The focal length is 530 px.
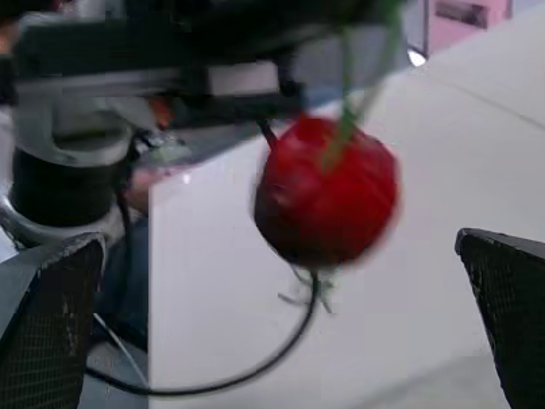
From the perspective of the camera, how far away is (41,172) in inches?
10.58

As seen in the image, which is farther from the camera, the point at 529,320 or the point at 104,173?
the point at 104,173

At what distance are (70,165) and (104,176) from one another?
0.020m

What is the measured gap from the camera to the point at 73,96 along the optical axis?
0.116 m

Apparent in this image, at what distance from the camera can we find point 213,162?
756 millimetres

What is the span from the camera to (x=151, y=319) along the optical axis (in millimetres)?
483

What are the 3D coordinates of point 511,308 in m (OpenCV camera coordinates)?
(0.039, 0.017, 0.088)

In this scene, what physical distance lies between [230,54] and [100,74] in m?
0.030

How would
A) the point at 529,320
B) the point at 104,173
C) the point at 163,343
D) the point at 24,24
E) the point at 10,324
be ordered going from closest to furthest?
the point at 10,324
the point at 529,320
the point at 24,24
the point at 104,173
the point at 163,343

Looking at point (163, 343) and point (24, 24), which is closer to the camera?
point (24, 24)

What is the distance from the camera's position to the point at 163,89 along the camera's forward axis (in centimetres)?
12.4

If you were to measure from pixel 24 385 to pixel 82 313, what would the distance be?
0.075 feet

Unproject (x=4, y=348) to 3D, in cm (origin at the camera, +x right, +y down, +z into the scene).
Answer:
(-3.2, 1.7, 6.0)

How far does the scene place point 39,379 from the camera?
0.067m

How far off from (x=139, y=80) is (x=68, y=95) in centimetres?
1.6

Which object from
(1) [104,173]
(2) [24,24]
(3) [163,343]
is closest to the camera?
(2) [24,24]

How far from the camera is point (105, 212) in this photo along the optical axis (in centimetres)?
30.3

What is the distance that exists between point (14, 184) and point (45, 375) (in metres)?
0.247

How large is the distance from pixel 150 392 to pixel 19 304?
14.02 inches

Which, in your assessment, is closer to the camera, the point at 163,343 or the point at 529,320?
the point at 529,320

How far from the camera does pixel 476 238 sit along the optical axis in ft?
0.332

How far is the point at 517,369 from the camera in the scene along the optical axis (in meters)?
0.086

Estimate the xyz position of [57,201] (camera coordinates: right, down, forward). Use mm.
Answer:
(-118, -1, 281)
